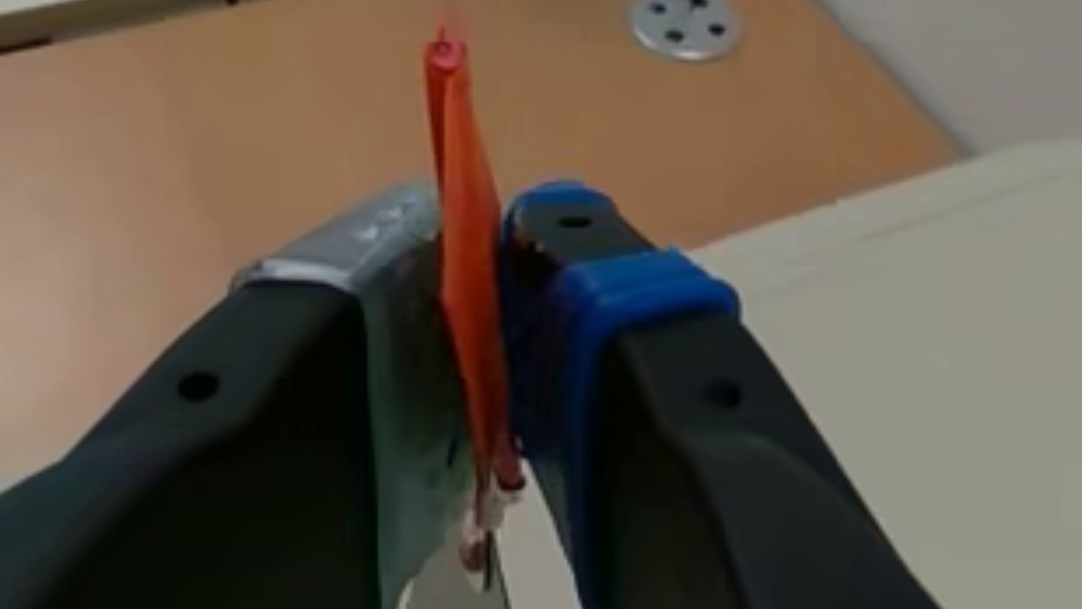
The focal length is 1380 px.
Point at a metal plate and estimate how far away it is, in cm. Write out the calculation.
Pixel: (677, 26)
Opposite edges: (630, 15), (741, 35)
Size in pixels = √((741 - 630)² + (35 - 15)²) = 113 px
Actual size ≈ 7.4 cm
Distance from the camera = focal length × actual size / size in pixels = 1380 × 7.4 / 113 = 90.4 cm
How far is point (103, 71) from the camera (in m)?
0.818
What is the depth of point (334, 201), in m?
0.767
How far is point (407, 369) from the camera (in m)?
0.112
